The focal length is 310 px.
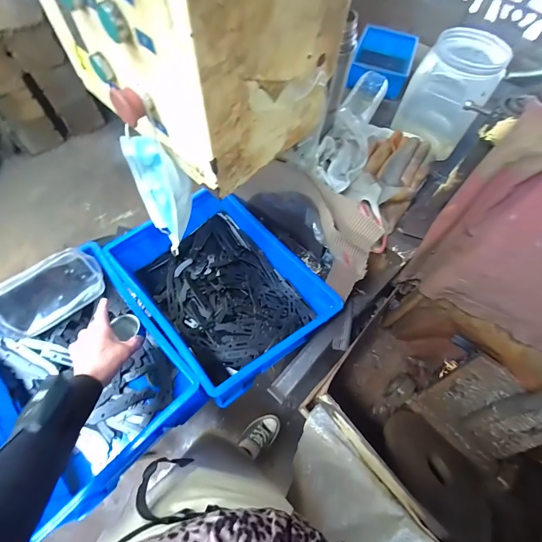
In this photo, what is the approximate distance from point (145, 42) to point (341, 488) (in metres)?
0.693

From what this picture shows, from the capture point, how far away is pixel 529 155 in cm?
35.6

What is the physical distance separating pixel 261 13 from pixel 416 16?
2.405 m

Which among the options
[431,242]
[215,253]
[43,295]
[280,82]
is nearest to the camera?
[280,82]

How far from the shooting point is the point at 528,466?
56.3 centimetres

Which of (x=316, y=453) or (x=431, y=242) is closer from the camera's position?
(x=431, y=242)

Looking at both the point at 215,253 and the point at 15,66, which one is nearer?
the point at 215,253

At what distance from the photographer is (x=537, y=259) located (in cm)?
37.7

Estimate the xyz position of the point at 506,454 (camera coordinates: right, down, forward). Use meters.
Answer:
(0.387, 0.301, 0.507)

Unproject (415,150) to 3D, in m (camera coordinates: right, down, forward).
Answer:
(0.240, -0.199, 0.512)

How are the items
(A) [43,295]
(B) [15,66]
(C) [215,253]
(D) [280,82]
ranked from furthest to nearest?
1. (B) [15,66]
2. (C) [215,253]
3. (A) [43,295]
4. (D) [280,82]

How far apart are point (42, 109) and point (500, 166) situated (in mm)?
1991

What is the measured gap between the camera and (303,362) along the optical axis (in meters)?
0.612

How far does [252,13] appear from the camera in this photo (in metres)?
0.236

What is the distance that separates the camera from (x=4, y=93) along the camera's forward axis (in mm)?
1440

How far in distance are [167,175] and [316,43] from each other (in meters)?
0.217

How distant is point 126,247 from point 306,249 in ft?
1.333

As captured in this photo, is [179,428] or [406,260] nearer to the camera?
[406,260]

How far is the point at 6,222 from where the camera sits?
63.14 inches

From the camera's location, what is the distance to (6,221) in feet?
5.266

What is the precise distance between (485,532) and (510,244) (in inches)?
17.30

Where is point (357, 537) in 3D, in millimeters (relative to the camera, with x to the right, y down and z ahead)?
(144, 446, 517)

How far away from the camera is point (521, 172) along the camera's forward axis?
0.370m
